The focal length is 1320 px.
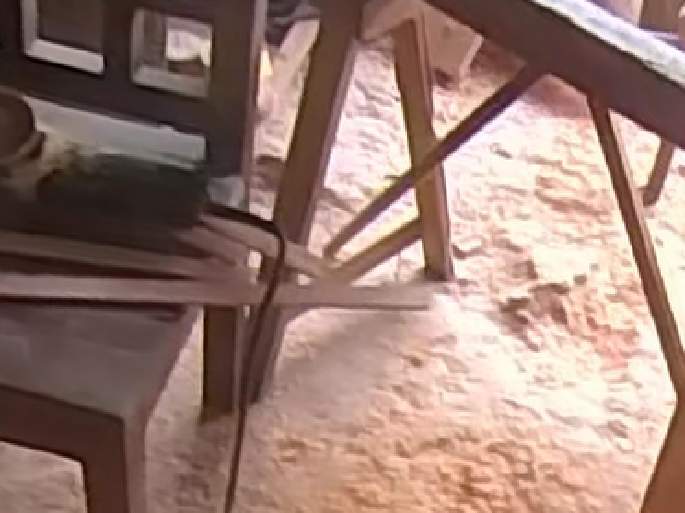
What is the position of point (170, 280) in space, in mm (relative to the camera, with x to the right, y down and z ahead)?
(-182, 27, 1426)

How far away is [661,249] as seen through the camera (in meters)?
2.214

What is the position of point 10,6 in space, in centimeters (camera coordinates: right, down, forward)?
(-36.7, -27.5, 154.4)

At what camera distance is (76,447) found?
4.437 feet

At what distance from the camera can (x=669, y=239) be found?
222.0 centimetres

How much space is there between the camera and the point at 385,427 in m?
1.873

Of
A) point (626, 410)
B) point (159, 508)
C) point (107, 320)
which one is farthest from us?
point (626, 410)

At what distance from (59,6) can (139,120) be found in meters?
0.152

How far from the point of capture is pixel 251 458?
5.900 ft

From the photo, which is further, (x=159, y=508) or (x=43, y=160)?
(x=159, y=508)

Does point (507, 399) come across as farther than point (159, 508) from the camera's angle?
Yes

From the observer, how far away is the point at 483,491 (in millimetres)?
1806

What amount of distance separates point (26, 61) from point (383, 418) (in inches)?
27.01

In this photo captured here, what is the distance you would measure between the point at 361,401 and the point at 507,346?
0.266 metres

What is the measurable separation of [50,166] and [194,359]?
20.02 inches

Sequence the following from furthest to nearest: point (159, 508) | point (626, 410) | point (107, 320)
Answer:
point (626, 410), point (159, 508), point (107, 320)

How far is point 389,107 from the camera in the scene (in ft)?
8.087

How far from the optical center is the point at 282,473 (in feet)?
5.859

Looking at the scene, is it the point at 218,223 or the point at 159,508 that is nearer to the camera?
the point at 218,223

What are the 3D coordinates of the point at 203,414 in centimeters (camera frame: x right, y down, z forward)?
(-19.3, 22.1, 185.1)

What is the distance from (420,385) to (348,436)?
0.492 ft

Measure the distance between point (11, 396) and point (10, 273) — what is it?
153 millimetres

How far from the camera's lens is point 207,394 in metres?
1.862
